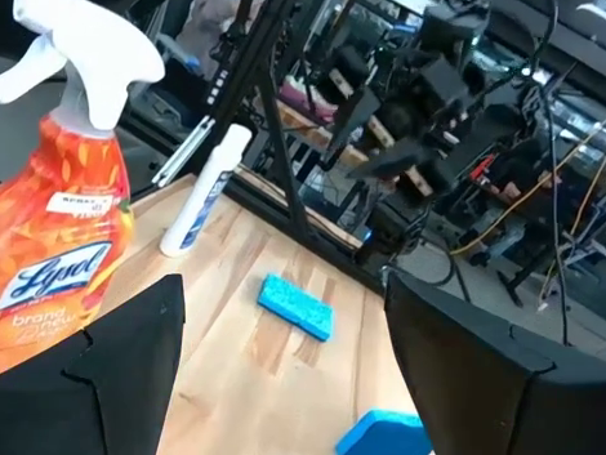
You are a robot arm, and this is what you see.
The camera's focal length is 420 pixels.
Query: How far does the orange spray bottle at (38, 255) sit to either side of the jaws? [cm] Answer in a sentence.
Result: The arm's lateral step to align the jaws with the orange spray bottle at (38, 255) is 13.8 cm left.
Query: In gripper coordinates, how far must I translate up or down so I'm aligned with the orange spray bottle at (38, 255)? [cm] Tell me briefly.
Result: Move 4.8 cm down.
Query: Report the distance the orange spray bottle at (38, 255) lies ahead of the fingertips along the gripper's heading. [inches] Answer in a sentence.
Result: Moving straight along its axis, the tool tip reaches the level of the orange spray bottle at (38, 255) after 5.1 in.
